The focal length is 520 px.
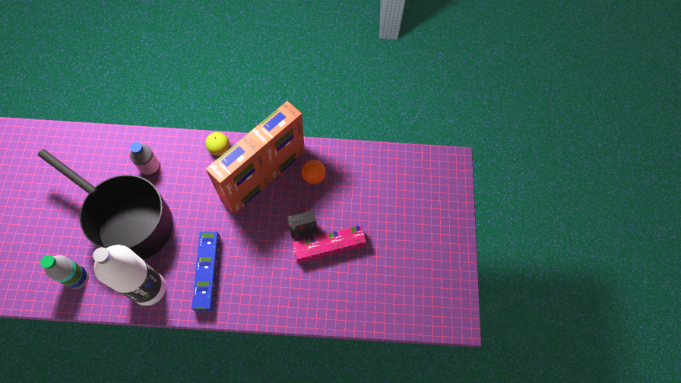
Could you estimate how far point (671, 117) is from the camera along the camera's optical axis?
243.7 centimetres

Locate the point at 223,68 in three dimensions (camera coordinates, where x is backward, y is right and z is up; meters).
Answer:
(-2.471, -0.555, 0.587)

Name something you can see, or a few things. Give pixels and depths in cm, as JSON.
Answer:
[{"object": "box", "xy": [302, 224], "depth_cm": 132.0}, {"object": "bottle", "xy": [64, 271], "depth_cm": 122.5}]

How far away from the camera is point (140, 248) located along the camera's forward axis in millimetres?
1286

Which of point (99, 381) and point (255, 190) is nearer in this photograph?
point (255, 190)

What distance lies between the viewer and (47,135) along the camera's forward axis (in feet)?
4.902

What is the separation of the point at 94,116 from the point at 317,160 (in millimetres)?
1414

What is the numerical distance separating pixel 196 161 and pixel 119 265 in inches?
18.23

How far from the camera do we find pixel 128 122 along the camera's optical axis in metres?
2.341

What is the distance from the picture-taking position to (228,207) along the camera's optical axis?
1411mm

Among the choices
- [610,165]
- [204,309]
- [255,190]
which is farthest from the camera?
[610,165]

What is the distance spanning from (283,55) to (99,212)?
4.547 feet

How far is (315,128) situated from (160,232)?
45.71 inches

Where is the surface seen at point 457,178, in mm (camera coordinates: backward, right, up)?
(-1480, 332, 38)

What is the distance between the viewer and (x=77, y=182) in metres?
1.311

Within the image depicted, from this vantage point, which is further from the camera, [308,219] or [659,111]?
[659,111]

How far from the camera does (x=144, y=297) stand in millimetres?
1246

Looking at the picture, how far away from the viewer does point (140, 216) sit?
1.403 m
